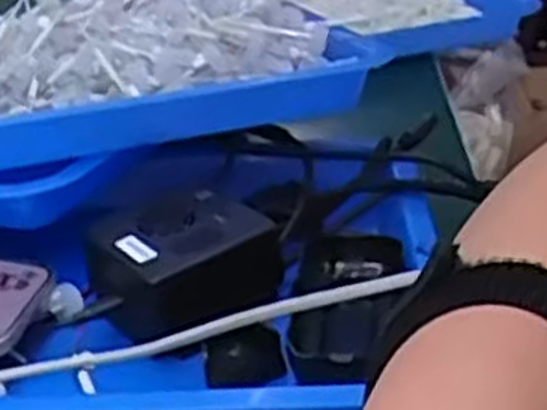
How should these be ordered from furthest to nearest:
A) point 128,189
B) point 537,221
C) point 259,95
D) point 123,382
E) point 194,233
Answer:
point 128,189, point 259,95, point 194,233, point 123,382, point 537,221

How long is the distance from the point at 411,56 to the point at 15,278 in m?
0.466

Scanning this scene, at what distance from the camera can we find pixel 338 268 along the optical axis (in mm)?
552

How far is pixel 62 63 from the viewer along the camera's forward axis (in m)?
0.613

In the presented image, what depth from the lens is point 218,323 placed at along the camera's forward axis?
464mm

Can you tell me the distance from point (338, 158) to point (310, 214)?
3.6 cm

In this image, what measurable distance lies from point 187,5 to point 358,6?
1.189ft

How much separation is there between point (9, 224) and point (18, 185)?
2.8 centimetres

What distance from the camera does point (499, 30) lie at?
947 mm

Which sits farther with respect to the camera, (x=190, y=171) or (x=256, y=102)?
(x=190, y=171)

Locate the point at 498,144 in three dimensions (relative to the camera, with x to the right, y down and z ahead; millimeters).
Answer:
(386, -104, 1809)

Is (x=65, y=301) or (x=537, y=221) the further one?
(x=65, y=301)

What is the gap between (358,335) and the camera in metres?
0.506

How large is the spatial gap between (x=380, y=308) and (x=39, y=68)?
0.263 meters

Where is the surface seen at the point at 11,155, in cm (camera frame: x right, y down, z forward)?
(-13.9, -2.6, 53.7)

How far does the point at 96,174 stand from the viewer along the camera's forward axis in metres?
0.568

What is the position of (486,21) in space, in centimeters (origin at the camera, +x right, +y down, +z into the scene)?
(18.7, -16.2, 92.2)

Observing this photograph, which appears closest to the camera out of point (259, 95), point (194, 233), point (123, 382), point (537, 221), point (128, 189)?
point (537, 221)

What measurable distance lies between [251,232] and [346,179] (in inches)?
4.10

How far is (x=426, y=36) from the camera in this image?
0.886 meters

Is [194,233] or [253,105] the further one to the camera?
[253,105]

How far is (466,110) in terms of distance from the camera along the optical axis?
5.968ft

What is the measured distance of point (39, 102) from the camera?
0.598 meters
